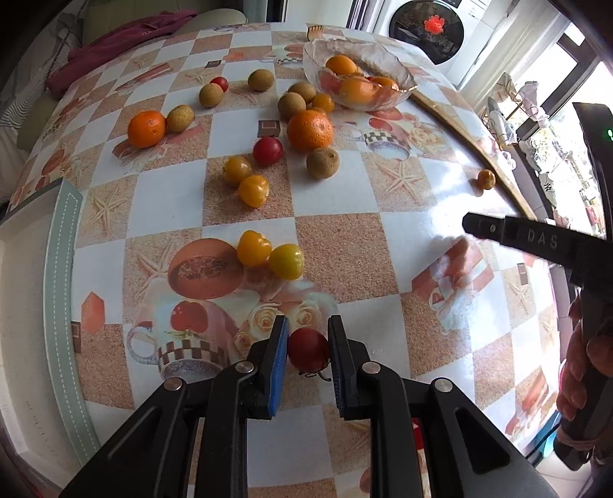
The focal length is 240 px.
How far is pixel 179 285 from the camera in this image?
13.9cm

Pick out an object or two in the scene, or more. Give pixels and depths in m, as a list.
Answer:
- stemmed red tomato [307, 349]: 0.110 m

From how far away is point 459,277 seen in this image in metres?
0.172

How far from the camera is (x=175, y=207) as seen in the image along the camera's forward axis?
0.506ft

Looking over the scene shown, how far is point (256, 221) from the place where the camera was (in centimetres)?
16.0

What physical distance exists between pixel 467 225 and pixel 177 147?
0.260 meters

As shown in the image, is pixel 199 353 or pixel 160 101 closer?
pixel 199 353

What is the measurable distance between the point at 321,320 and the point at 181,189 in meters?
0.143

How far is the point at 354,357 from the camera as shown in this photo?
0.274ft

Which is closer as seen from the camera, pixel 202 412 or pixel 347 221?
pixel 202 412

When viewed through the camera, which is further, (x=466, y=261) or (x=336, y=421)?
(x=466, y=261)

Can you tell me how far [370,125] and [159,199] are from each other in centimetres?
20.9

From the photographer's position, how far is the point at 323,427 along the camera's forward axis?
0.414ft

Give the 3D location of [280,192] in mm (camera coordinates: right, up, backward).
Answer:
(-21, 51, -169)

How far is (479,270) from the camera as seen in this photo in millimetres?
178

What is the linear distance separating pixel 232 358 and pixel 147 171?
0.554 feet

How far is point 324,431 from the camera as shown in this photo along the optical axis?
0.126 m

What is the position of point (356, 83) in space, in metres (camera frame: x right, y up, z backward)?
(0.042, 0.158, -0.163)
